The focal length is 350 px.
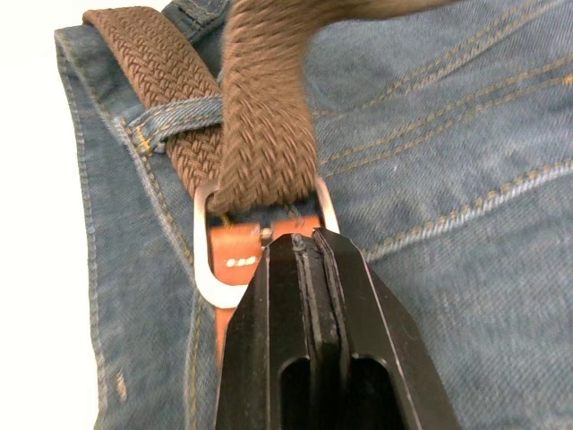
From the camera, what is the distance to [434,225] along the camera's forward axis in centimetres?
10.5

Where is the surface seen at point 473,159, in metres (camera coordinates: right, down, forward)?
(0.062, -0.017, 0.114)

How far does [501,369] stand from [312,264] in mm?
53

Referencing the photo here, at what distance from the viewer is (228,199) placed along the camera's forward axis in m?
0.10

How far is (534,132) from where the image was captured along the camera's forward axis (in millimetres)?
118

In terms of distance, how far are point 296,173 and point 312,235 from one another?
0.02 m

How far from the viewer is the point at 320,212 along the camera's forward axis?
0.334ft

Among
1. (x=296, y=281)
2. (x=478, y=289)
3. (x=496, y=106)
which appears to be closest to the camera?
(x=296, y=281)

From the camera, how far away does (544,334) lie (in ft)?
0.28

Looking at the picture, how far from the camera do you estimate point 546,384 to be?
0.08 meters

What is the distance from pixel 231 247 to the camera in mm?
99

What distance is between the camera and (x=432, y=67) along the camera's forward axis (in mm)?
146

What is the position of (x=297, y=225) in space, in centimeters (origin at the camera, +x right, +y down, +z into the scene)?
(0.3, 0.4, 9.8)

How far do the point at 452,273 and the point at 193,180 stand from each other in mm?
83

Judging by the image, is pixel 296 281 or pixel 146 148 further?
pixel 146 148

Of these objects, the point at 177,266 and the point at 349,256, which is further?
the point at 177,266

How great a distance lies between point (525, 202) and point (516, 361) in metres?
0.05

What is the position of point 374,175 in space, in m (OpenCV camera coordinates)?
(0.030, -0.013, 0.120)

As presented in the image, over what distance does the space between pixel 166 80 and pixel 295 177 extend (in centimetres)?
6.6

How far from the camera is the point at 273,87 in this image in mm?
99

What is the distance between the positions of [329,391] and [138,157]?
4.20 inches

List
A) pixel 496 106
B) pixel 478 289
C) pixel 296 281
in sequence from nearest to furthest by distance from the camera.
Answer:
pixel 296 281 → pixel 478 289 → pixel 496 106

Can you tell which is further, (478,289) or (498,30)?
(498,30)
